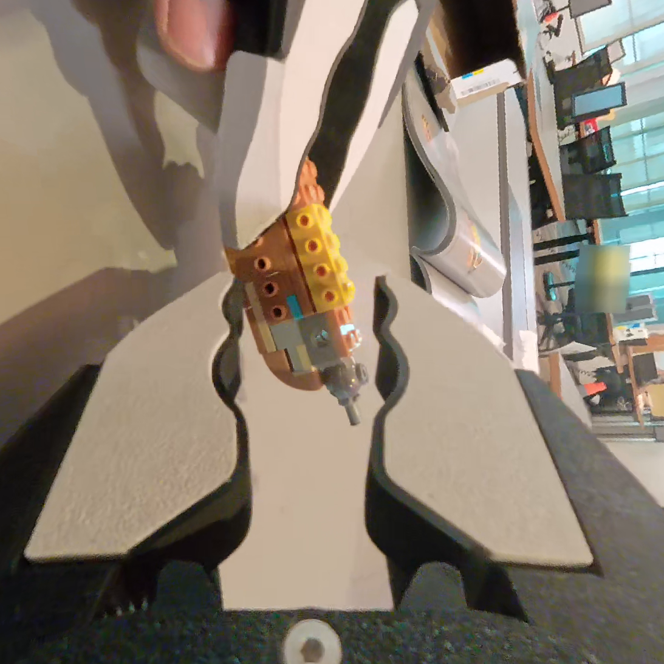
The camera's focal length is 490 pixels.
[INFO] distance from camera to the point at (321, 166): 0.164 m
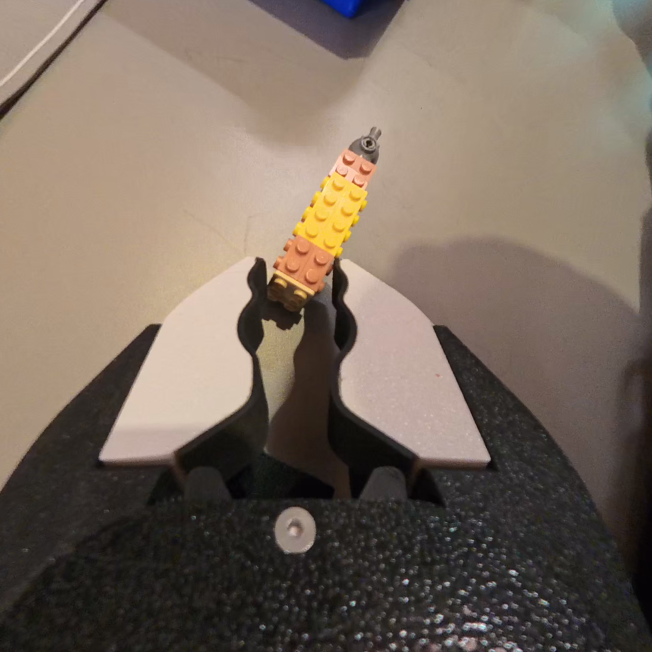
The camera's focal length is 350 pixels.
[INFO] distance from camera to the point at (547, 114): 0.229 m
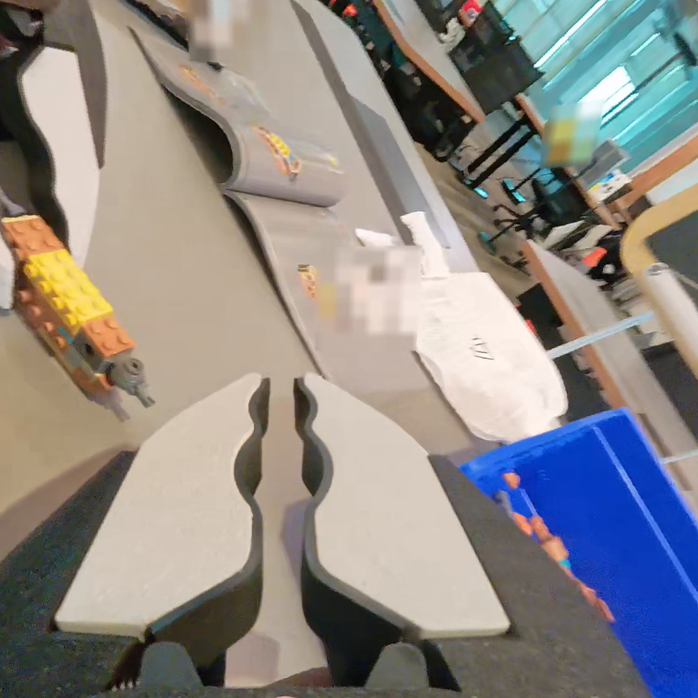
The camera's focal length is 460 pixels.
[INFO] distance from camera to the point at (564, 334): 1.816 m
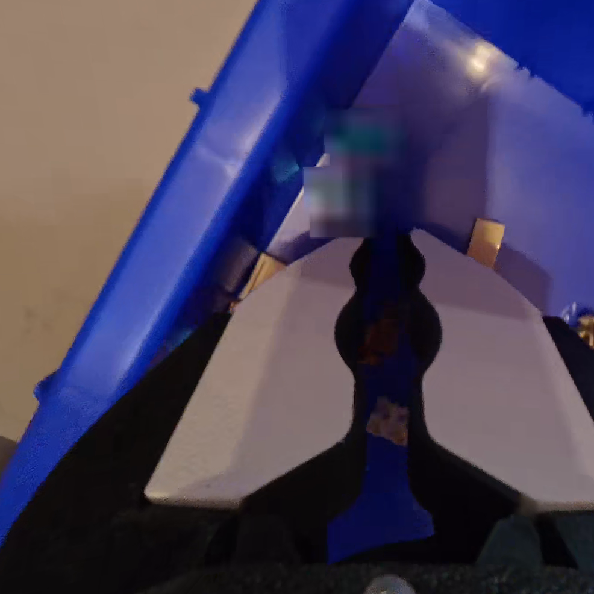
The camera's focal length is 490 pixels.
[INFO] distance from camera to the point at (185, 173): 0.104 m
